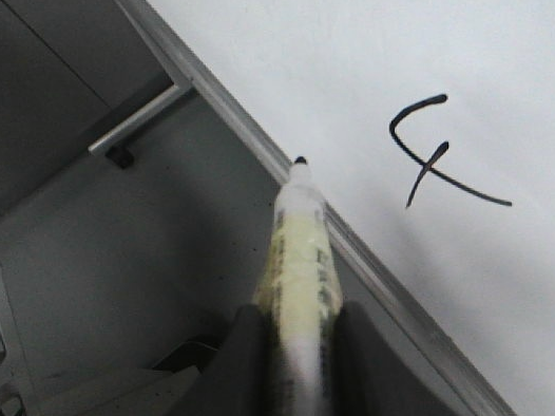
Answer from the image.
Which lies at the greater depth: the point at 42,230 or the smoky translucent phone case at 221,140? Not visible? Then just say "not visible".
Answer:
not visible
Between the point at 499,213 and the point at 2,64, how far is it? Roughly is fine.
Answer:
118 centimetres
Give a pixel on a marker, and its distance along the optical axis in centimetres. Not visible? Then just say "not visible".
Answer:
300,268, 11 centimetres
